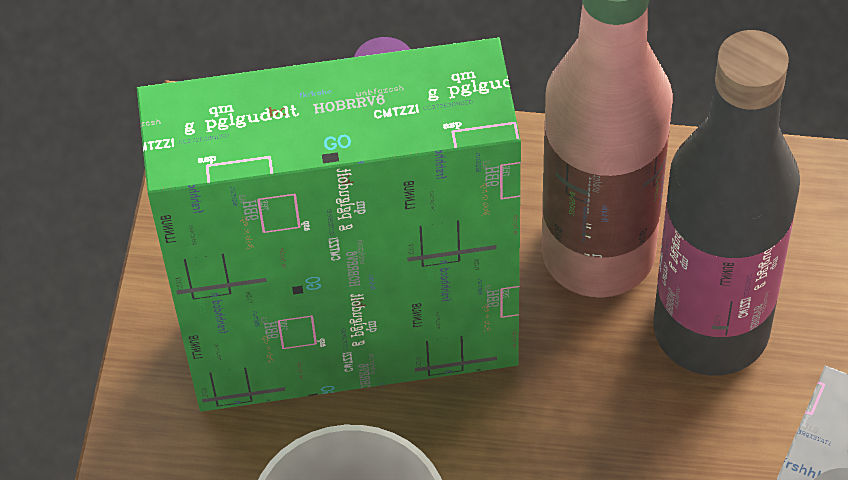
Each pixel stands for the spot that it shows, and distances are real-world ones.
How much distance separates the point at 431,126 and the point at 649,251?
0.215 metres

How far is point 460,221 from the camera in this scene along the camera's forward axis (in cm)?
105.8

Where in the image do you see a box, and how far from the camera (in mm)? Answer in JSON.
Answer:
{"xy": [339, 221], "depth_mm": 1043}

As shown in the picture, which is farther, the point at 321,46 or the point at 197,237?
the point at 321,46

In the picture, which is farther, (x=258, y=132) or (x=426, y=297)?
(x=426, y=297)

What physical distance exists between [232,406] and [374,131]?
8.70 inches

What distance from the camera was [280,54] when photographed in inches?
94.05

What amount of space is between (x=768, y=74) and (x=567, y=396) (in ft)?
0.810

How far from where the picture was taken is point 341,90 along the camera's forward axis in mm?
1026

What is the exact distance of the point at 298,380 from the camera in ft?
3.814

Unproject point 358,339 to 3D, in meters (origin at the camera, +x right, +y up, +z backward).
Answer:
(-0.032, -0.049, -1.136)

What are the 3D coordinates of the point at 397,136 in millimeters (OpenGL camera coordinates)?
(-12, 45, -1012)

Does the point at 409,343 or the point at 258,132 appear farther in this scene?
the point at 409,343

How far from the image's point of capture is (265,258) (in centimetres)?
106.0

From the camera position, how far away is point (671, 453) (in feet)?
3.793

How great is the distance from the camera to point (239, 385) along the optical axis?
3.799ft

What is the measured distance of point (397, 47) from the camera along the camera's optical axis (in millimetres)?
1151

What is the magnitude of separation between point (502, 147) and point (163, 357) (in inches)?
10.48
